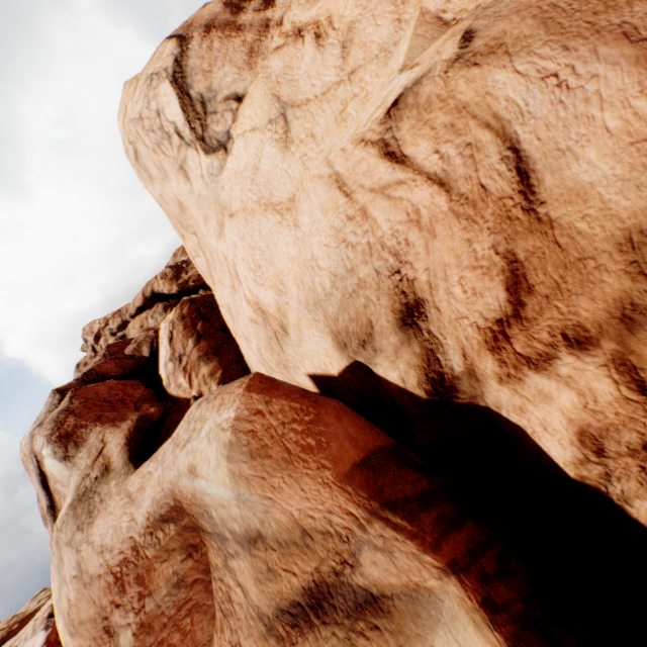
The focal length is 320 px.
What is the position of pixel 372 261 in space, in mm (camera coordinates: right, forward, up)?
(590, 3895, 748)

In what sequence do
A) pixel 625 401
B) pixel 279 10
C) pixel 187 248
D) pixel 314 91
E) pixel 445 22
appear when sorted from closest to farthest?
pixel 625 401 → pixel 445 22 → pixel 314 91 → pixel 279 10 → pixel 187 248

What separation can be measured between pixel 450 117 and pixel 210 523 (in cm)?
541

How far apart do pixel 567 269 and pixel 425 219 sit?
4.60 feet

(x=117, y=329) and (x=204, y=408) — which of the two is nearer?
(x=204, y=408)

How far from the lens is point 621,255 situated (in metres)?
2.76

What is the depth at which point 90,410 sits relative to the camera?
829cm

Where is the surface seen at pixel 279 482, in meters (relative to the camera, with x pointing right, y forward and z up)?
(-0.46, 3.40, -1.67)

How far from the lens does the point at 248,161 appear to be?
6.24 metres

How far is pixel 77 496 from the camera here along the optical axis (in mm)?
5730

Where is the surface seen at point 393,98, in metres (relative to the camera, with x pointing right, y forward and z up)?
(0.82, 3.78, 2.63)

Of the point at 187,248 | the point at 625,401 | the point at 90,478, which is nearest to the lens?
the point at 625,401

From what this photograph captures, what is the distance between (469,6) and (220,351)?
779 centimetres

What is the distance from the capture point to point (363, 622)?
3.22 meters

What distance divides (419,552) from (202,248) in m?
7.47

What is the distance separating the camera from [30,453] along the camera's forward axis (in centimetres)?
806

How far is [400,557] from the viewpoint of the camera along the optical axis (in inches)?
119

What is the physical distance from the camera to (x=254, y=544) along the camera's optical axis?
12.1 feet

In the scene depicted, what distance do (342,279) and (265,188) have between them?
2.78 meters

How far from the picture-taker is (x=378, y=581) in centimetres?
314

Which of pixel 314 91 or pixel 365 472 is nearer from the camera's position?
pixel 365 472

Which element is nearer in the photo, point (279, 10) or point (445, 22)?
point (445, 22)

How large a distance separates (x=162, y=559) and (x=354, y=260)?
15.8ft
